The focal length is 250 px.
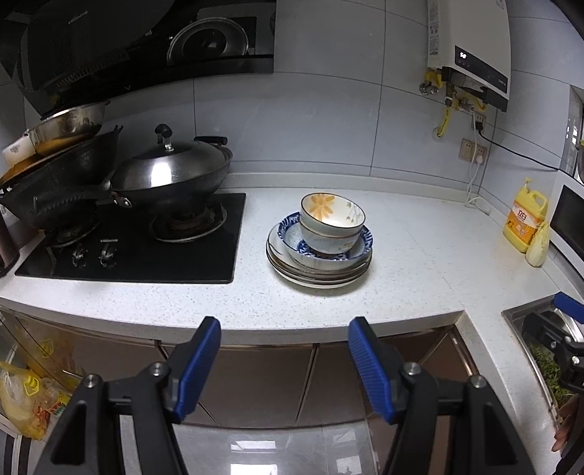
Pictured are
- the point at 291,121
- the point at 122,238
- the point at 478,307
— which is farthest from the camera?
the point at 291,121

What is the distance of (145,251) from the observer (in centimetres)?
45.9

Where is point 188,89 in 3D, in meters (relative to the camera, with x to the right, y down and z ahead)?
(-0.309, -0.456, 0.597)

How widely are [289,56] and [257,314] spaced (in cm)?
68.9

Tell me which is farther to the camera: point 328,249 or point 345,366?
point 345,366

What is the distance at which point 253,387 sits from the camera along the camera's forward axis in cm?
48.0

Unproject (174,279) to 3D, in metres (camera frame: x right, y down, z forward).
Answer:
(-0.209, 0.073, 0.397)

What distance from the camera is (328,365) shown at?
43.5cm

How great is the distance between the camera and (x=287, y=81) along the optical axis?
0.623 metres

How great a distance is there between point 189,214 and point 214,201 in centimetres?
13.9

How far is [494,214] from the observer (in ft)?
2.510

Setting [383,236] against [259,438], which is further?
[259,438]

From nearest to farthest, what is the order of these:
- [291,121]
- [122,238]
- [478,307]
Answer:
[478,307] → [122,238] → [291,121]

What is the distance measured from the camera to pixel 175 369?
0.069 m

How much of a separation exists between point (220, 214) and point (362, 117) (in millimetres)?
533

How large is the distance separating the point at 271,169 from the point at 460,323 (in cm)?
68.0

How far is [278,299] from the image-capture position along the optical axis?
15.09 inches

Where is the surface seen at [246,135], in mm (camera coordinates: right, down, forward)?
(-138, -316, 704)

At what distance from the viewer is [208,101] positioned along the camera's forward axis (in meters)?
0.629

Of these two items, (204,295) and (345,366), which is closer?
(204,295)

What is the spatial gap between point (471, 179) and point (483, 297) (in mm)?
692

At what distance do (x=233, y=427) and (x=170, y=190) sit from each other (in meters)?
0.879

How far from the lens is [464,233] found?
626 mm
